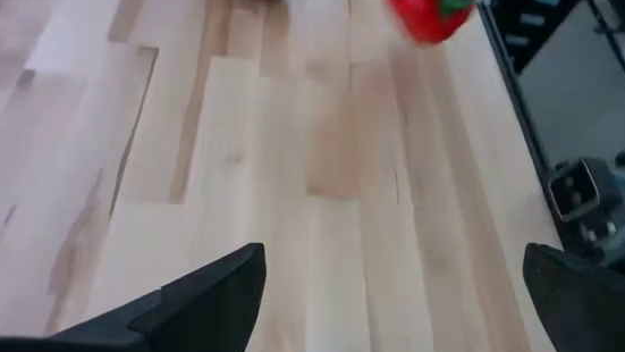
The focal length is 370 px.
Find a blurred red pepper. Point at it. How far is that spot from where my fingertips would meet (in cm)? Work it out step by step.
Where the fingertips would meet: at (398, 258), depth: about 11.0 cm
Blurred red pepper: at (429, 13), depth: about 29.9 cm
Ahead = object depth - fingertip depth = 29.9 - 11.0 = 18.9 cm
Right of the fingertips: about 4.3 cm
Down from the fingertips: about -16.7 cm
Straight-line distance = sqrt(ahead^2 + right^2 + down^2) = sqrt(18.9^2 + 4.3^2 + (-16.7)^2) = 25.6 cm
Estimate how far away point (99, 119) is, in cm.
28.0
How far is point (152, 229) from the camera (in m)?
0.250
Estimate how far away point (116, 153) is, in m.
0.270
